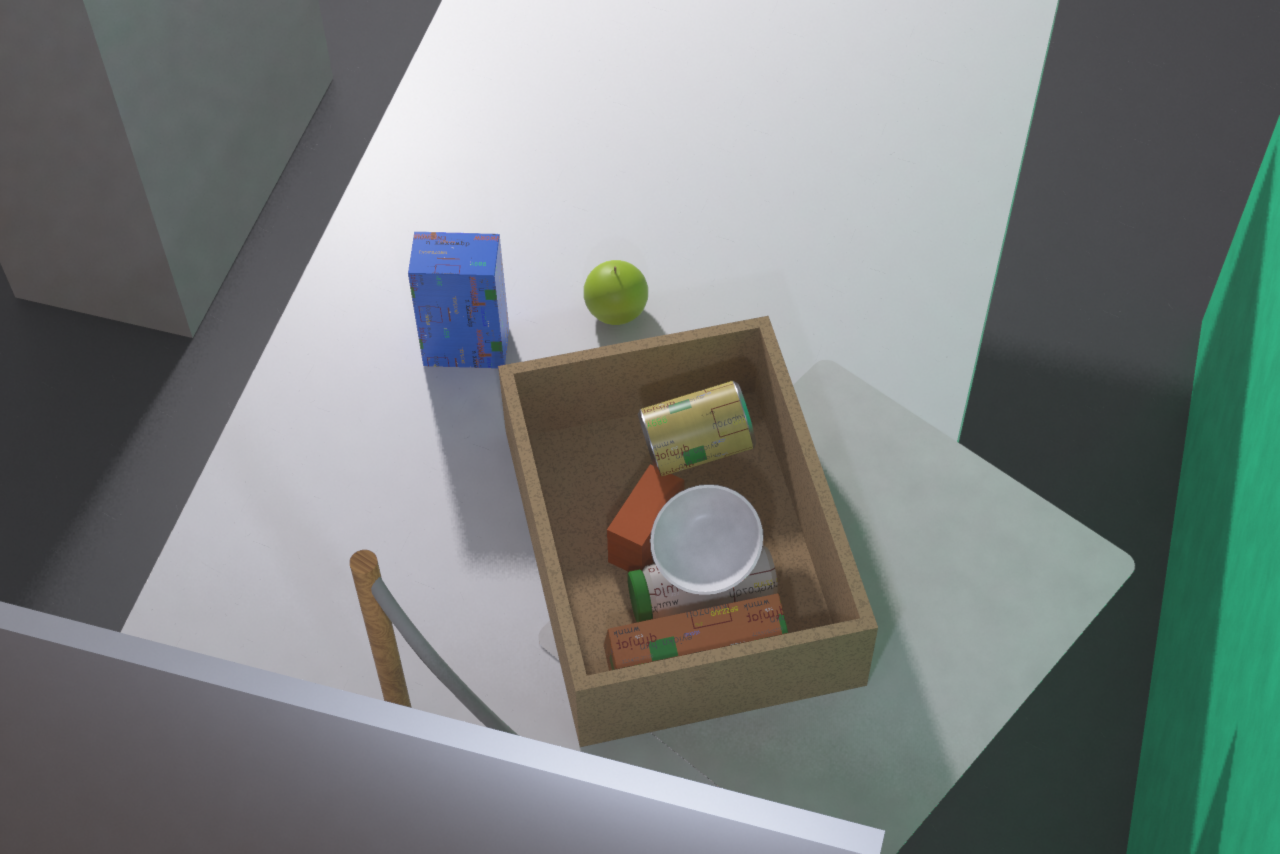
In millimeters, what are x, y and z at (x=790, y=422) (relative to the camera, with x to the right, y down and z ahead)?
(158, -5, 1968)

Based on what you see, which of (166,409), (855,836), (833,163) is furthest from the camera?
(166,409)

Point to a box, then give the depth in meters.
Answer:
(694, 632), 1.844 meters

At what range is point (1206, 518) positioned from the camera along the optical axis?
8.441 feet

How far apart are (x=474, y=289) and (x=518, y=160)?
359mm

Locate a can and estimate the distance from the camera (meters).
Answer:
(697, 428), 1.929 meters

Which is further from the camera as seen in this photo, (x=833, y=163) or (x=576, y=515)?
(x=833, y=163)

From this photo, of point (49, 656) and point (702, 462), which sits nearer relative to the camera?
point (49, 656)

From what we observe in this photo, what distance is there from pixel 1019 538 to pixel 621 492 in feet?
1.420

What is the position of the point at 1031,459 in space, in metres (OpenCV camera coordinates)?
(0.627, 0.052, 2.999)

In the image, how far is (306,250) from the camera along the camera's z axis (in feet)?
10.725

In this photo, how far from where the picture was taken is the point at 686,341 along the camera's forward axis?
202.3 centimetres

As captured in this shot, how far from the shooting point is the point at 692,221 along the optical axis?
7.499 feet

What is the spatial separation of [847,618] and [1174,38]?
2.090 meters

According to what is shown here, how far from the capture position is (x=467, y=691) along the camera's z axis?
163.0 cm

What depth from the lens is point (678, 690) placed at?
5.984 ft

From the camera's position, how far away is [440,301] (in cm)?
206.1

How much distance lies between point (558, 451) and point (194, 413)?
117.4cm

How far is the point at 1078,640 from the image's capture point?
9.209ft
